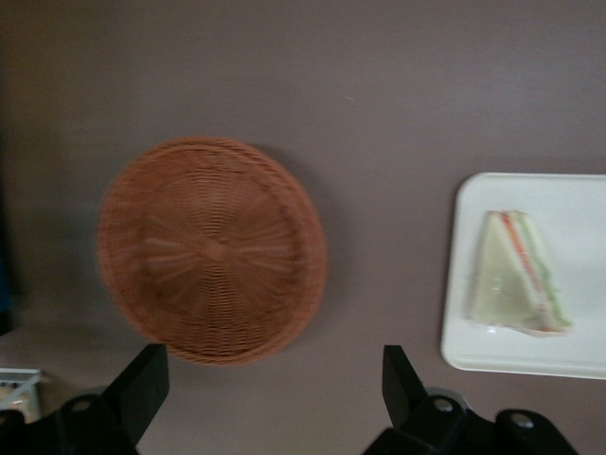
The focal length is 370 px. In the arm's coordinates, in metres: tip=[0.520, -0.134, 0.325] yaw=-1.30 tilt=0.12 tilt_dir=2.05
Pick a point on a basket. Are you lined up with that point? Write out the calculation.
Basket: at (211, 244)
Spot straight below the gripper: (320, 233)
Gap right in the image ≈ -0.148 m
Gap up in the image ≈ -0.023 m
Image right, in the arm's axes = (cos(yaw), sin(yaw)) = (cos(-1.30), sin(-1.30)) = (0.267, -0.964)
Image up, in the arm's axes = (-sin(yaw), cos(yaw)) = (0.964, 0.267)
Move = gap right · image right + gap up · image up = -0.148 · (0.267, -0.964) + (-0.023) · (0.964, 0.267) = (-0.062, 0.137) m
New position = tip + move = (0.520, -0.134) + (-0.062, 0.137) = (0.458, 0.003) m
Distance to move = √((-0.062)² + 0.137²) = 0.150 m
Lined up (within 0.02 m)? 0.150 ≥ 0.02, so no
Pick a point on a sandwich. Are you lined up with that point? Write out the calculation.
Sandwich: at (514, 293)
Spot straight below the gripper: (320, 233)
Gap right in the image ≈ 0.246 m
Gap up in the image ≈ -0.085 m
Image right, in the arm's axes = (cos(yaw), sin(yaw)) = (cos(-1.30), sin(-1.30)) = (0.267, -0.964)
Image up, in the arm's axes = (-sin(yaw), cos(yaw)) = (0.964, 0.267)
Move = gap right · image right + gap up · image up = 0.246 · (0.267, -0.964) + (-0.085) · (0.964, 0.267) = (-0.016, -0.260) m
New position = tip + move = (0.520, -0.134) + (-0.016, -0.260) = (0.504, -0.394) m
Distance to move = √((-0.016)² + (-0.260)²) = 0.260 m
Lined up (within 0.02 m)? 0.260 ≥ 0.02, so no
